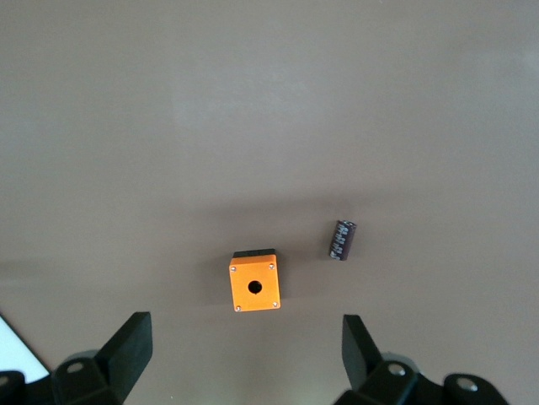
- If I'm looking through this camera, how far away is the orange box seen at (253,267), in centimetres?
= 49.8
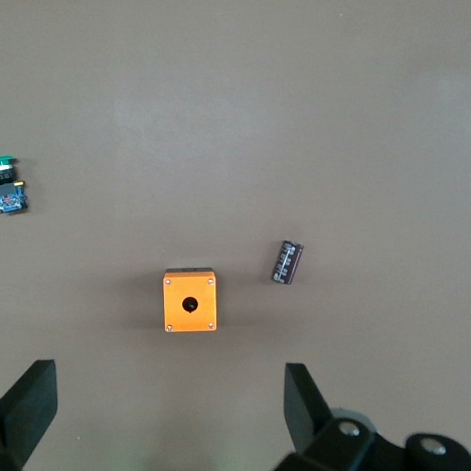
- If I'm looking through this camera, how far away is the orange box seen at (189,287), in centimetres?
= 53.8
